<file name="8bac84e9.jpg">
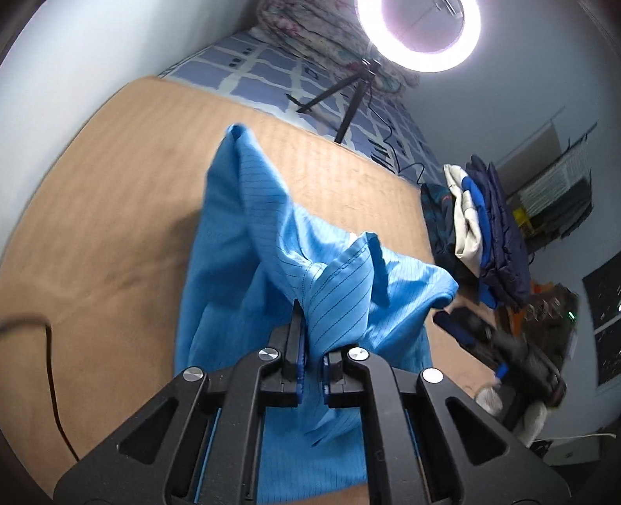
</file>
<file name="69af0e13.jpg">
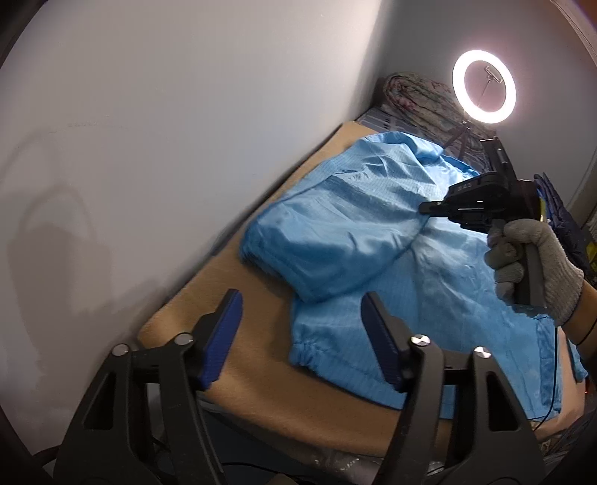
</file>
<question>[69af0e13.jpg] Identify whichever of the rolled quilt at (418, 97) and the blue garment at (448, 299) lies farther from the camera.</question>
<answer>The rolled quilt.</answer>
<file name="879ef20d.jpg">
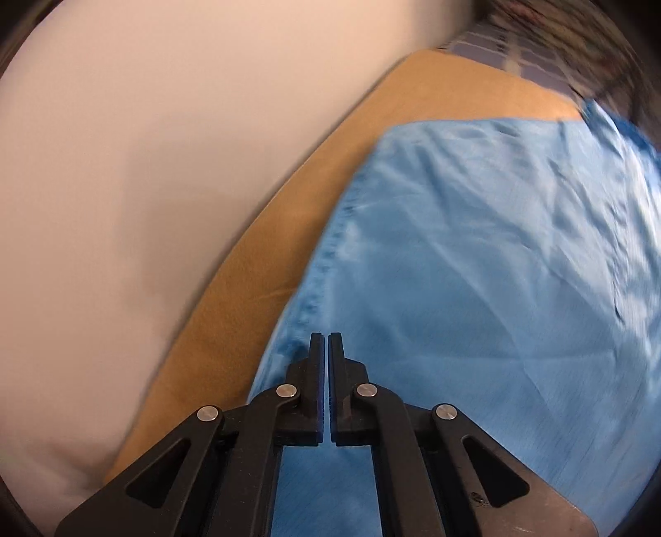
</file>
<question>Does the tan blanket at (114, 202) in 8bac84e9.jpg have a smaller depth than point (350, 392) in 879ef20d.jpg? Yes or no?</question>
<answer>No.</answer>
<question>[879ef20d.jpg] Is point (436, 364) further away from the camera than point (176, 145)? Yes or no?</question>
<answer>No.</answer>
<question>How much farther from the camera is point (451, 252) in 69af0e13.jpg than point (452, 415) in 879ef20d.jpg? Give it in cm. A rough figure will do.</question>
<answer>24 cm.</answer>
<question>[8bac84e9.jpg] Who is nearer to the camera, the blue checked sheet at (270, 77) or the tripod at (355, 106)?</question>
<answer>The tripod.</answer>
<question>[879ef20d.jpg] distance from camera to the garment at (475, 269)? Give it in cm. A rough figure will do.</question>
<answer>Approximately 13 cm.</answer>
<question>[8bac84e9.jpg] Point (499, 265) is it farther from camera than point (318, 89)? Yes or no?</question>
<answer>No.</answer>
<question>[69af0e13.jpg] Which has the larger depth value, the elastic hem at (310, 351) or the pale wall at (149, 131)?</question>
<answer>The elastic hem.</answer>
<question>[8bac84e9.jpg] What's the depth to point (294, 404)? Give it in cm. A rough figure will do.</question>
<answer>Approximately 7 cm.</answer>
